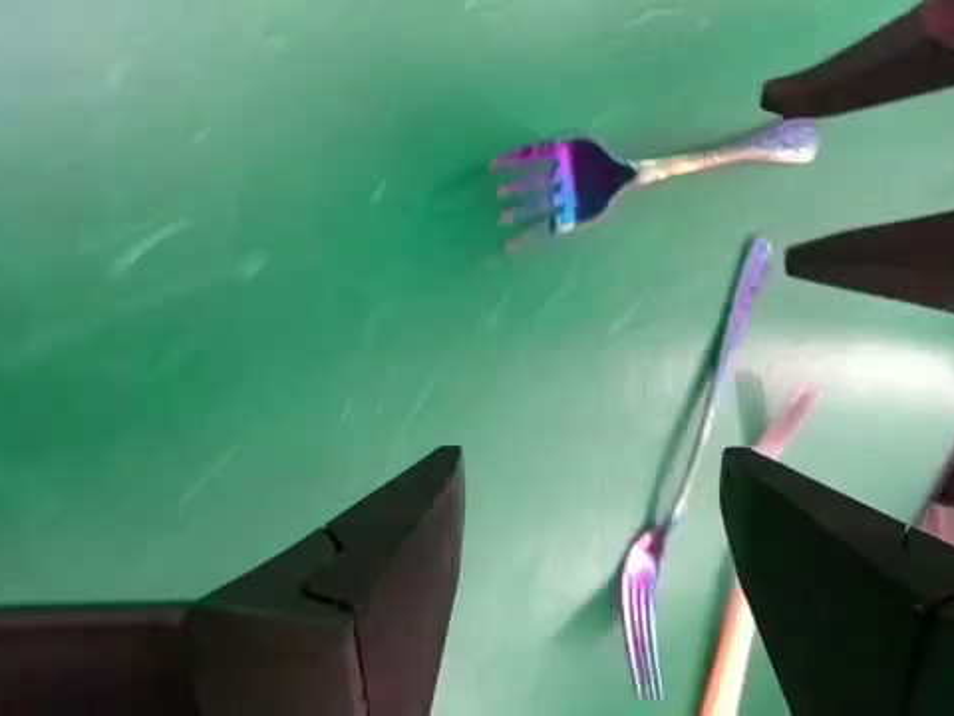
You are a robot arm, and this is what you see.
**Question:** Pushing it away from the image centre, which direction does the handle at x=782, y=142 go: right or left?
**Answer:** Right.

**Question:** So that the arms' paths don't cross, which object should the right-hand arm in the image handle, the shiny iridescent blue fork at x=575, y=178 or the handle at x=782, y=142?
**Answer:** The handle.

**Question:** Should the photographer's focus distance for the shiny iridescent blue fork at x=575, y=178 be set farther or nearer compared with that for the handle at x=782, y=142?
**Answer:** Nearer.

